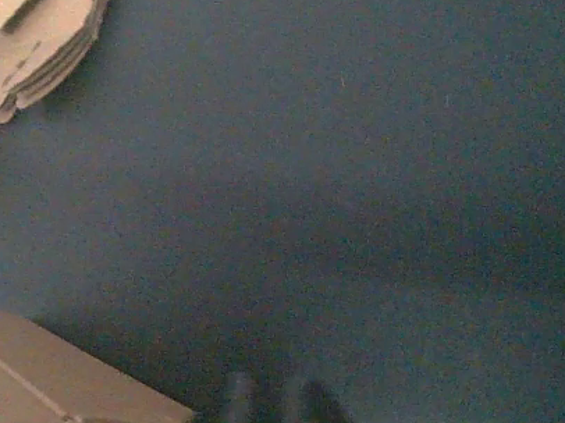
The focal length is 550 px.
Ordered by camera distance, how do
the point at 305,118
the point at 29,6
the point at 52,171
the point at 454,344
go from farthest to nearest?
the point at 29,6 → the point at 52,171 → the point at 305,118 → the point at 454,344

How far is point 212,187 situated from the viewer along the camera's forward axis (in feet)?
0.842

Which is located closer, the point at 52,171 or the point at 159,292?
the point at 159,292

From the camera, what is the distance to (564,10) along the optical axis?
0.194 m

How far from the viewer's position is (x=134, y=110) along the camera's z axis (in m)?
0.308

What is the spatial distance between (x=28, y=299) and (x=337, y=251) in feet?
0.643

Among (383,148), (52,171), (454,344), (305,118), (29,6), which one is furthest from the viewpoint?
(29,6)

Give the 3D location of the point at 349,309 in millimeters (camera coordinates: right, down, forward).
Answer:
(24, 36, 201)

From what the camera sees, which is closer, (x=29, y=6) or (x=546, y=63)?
(x=546, y=63)

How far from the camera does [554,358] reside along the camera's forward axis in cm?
16.2

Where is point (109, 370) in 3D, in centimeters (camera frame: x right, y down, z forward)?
(-7.1, 6.5, 21.8)

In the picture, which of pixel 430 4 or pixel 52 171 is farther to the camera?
pixel 52 171

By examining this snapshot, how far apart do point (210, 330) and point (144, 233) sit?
2.72 inches

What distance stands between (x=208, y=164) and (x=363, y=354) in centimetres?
12.0

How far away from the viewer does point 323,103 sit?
0.237 meters

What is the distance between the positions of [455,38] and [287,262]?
109mm

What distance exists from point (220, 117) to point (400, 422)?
0.161 meters

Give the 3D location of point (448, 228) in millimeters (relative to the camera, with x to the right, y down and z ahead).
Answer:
(57, 6, 191)

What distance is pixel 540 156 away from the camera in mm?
183

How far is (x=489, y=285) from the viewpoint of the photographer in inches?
7.01

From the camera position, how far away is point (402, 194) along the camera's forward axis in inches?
8.05

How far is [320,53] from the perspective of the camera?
0.247 meters

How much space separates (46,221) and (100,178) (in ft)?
0.160
